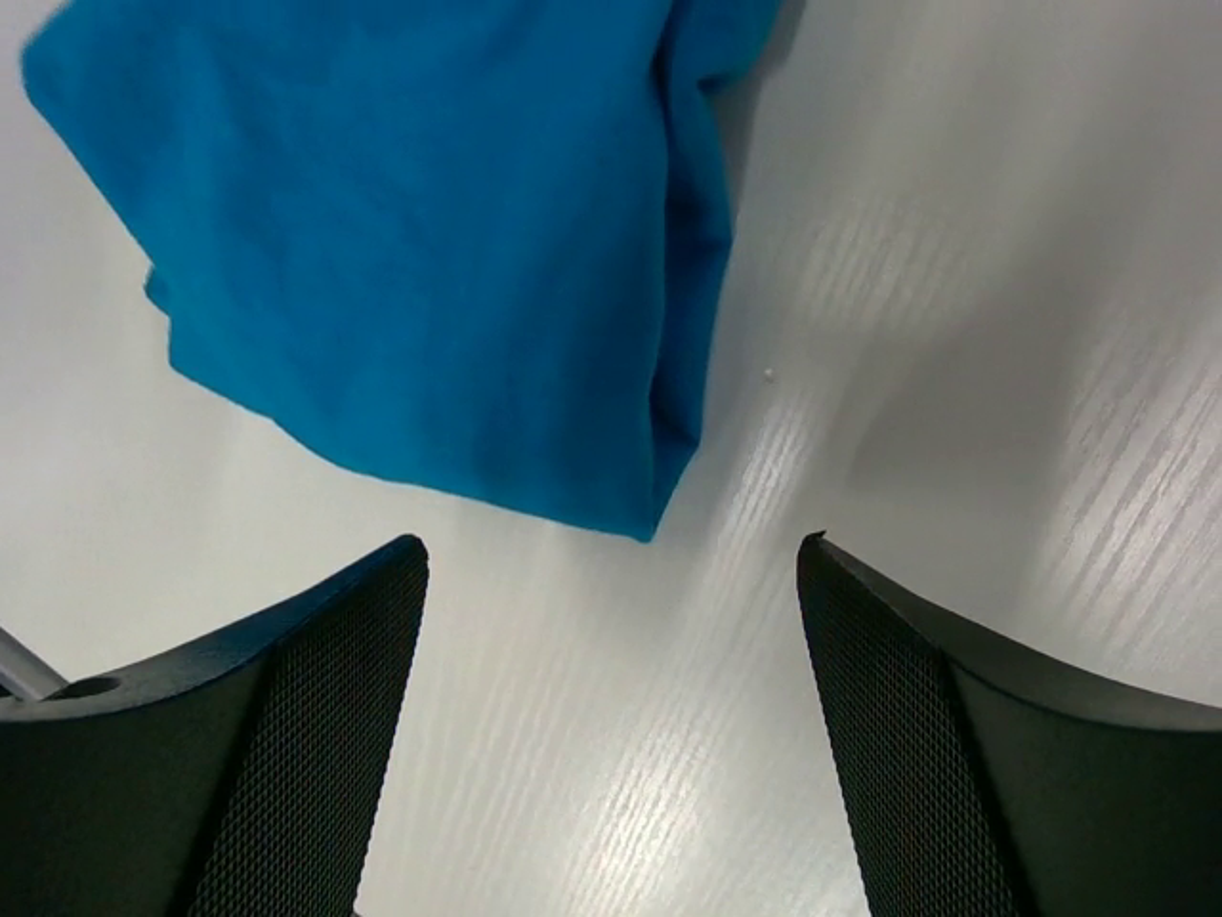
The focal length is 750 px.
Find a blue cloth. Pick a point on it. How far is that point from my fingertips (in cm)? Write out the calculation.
Where the fingertips would meet: at (611, 547), depth ~ 14.9 cm
Blue cloth: at (430, 224), depth ~ 15.2 cm
Forward = object depth - fingertip depth = 15.2 - 14.9 = 0.3 cm
Right of the fingertips ~ -3.7 cm
Down from the fingertips ~ -6.5 cm
Straight-line distance = sqrt(forward**2 + right**2 + down**2) = sqrt(0.3**2 + (-3.7)**2 + (-6.5)**2) = 7.5 cm
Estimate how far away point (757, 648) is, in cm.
18.2
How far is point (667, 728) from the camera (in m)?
0.199
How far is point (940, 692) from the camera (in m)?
0.086
